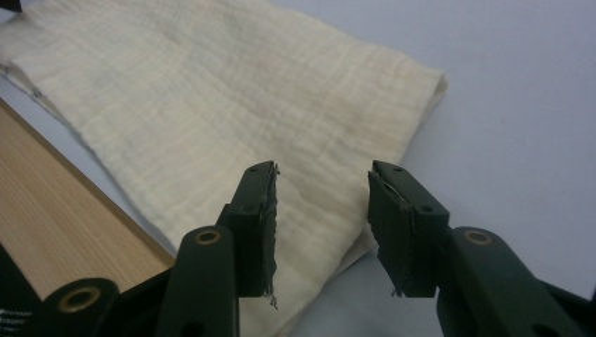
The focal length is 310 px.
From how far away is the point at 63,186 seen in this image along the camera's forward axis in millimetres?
171

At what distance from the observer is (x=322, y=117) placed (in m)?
0.154

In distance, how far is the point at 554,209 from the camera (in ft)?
0.393

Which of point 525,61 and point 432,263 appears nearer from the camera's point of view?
point 432,263

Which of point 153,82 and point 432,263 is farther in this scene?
point 153,82

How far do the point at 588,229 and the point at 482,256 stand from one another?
0.297 ft

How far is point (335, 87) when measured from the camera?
0.159 metres

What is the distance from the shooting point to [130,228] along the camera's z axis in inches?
6.03

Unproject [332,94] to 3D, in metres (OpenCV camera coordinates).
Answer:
(0.018, -0.038, 0.157)

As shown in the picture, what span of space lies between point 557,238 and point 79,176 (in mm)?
231

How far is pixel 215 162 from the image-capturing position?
15.8 centimetres

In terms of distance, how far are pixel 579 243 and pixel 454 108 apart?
74 millimetres

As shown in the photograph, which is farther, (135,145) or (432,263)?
(135,145)

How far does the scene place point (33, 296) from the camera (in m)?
0.143

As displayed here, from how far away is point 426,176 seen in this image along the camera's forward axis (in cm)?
13.3

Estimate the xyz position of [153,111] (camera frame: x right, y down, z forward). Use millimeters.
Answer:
(-85, -33, 180)

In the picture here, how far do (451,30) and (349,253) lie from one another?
5.97 inches

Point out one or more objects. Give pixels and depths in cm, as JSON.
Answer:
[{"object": "cloth", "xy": [211, 90], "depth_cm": 18.3}]
